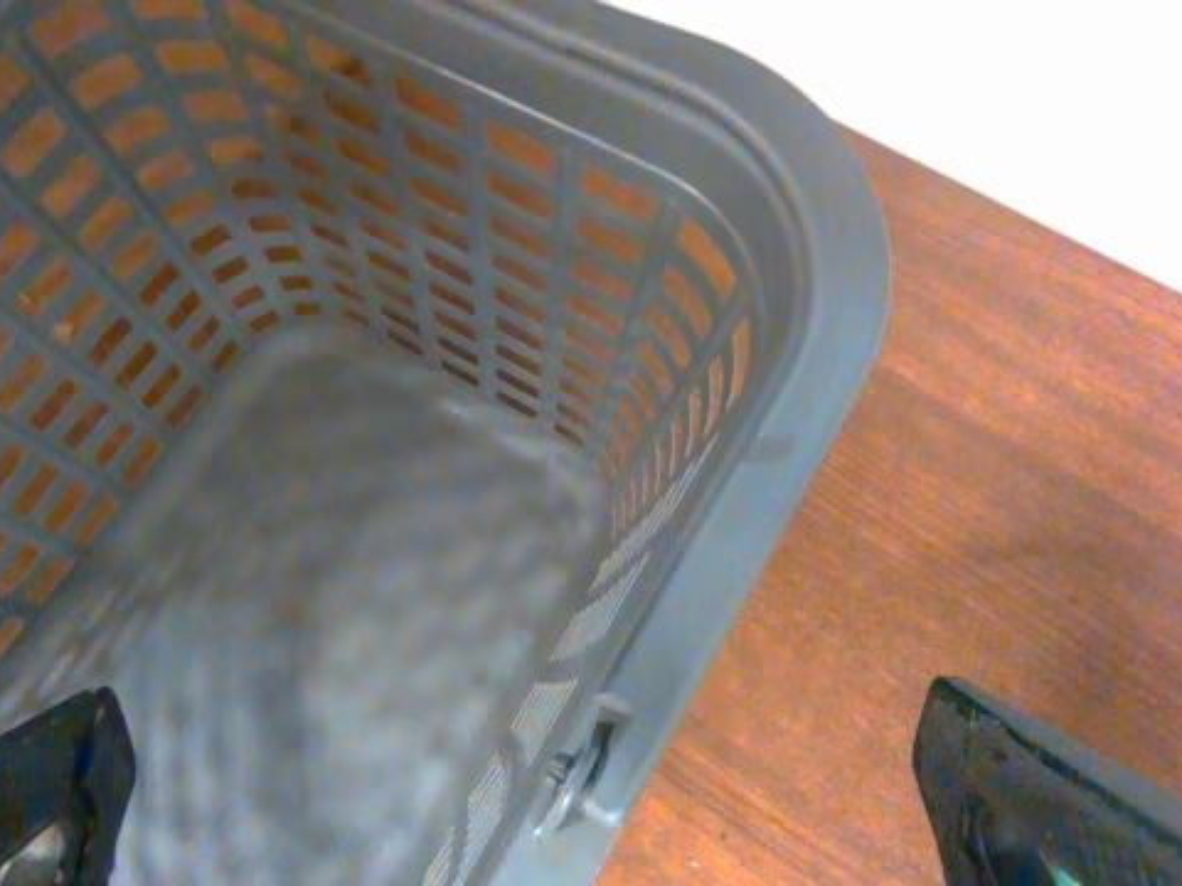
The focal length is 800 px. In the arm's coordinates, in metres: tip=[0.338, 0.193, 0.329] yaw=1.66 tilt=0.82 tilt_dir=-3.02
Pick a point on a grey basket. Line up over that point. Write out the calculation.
Grey basket: at (87, 195)
Where the gripper would land: (536, 737)
Error right in the image ≈ -0.185 m
Error up in the image ≈ 0.205 m
Image right, in the arm's axes = (cos(yaw), sin(yaw)) = (cos(1.66), sin(1.66)) = (-0.089, 0.996)
Image up, in the arm's axes = (-sin(yaw), cos(yaw)) = (-0.996, -0.089)
Move = error right * image right + error up * image up = -0.185 * (-0.089, 0.996) + 0.205 * (-0.996, -0.089) = (-0.188, -0.203) m
New position = tip + move = (0.338, 0.193) + (-0.188, -0.203) = (0.150, -0.010) m
Distance to move = sqrt((-0.188)^2 + (-0.203)^2) = 0.277 m
Already lined up (within 0.02 m)? 0.277 >= 0.02, so no
